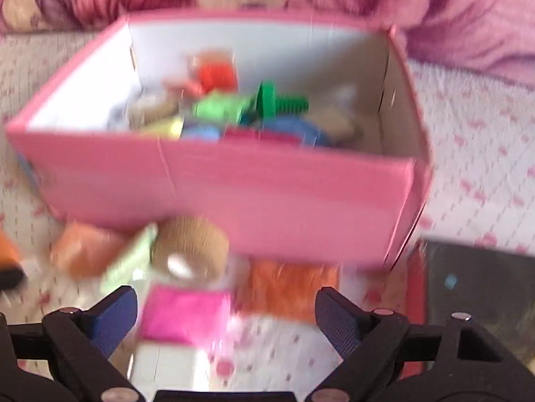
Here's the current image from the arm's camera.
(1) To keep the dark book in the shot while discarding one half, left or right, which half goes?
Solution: left
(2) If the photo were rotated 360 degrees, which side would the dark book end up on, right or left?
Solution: right
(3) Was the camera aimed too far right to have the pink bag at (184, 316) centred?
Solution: yes
